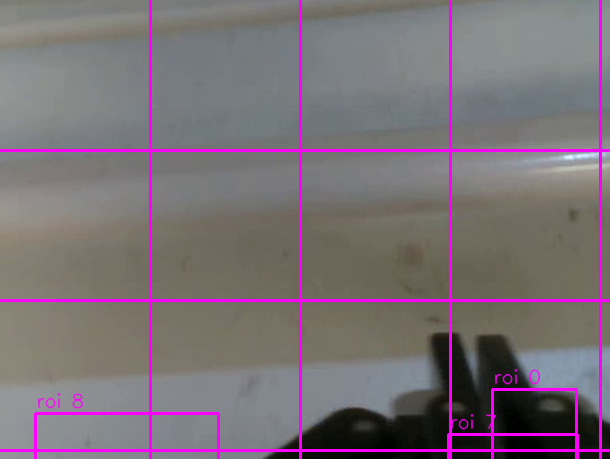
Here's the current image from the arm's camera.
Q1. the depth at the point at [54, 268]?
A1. ~339 mm

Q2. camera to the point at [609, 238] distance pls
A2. ~311 mm

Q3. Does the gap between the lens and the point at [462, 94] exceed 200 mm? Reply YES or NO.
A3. YES

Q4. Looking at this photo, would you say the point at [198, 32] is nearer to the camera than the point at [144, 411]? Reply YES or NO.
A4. NO

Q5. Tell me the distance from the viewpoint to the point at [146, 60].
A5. ~369 mm

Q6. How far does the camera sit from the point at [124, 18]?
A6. ~372 mm

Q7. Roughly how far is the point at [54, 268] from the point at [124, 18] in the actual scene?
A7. ~117 mm

